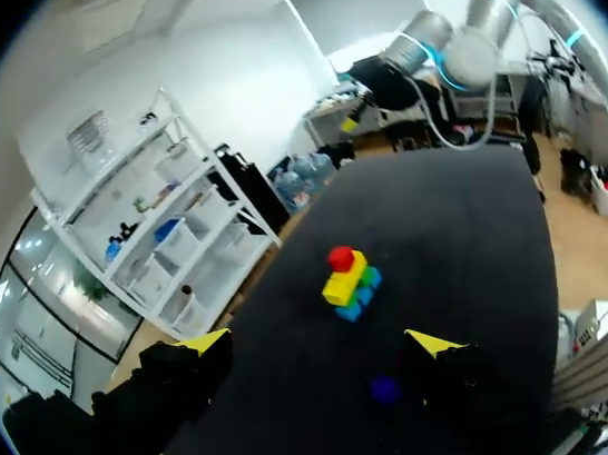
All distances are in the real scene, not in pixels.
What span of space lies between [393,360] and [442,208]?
0.358 metres

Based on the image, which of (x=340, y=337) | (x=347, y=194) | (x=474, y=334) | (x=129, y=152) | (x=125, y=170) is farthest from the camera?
(x=125, y=170)

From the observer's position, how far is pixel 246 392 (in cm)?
36.7

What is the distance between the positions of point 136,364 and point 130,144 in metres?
2.372

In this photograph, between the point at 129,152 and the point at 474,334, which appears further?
the point at 129,152

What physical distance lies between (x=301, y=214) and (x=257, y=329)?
6.131 ft

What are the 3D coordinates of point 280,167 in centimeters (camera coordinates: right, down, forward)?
(-27.1, -67.8, 257.7)

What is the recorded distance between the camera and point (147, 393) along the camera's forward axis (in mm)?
48

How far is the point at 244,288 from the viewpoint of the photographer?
186.9cm

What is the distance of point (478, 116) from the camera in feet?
6.100

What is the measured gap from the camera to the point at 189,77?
176.4 centimetres

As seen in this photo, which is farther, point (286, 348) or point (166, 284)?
point (166, 284)

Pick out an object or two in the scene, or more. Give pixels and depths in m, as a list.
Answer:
- purple cube (383, 391): 0.242 m

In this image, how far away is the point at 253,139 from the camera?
7.718 feet

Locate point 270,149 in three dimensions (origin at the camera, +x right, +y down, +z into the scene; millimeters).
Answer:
(-383, -876, 2515)

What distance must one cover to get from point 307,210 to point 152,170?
1636mm

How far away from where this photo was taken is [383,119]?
1.797m

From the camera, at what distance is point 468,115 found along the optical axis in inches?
74.98
